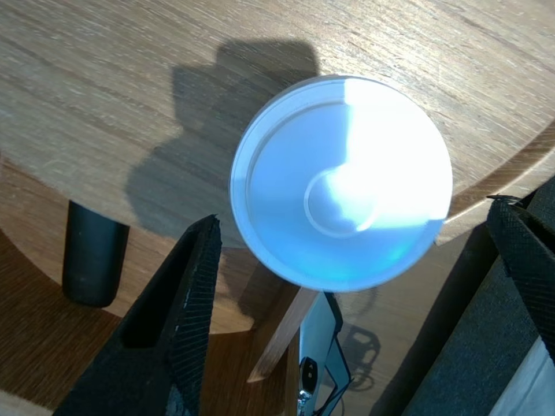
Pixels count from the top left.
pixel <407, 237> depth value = 0.125 metres
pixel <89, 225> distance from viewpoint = 0.301 metres
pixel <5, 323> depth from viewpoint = 0.278 metres
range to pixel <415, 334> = 0.873 metres
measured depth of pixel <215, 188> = 0.199 metres
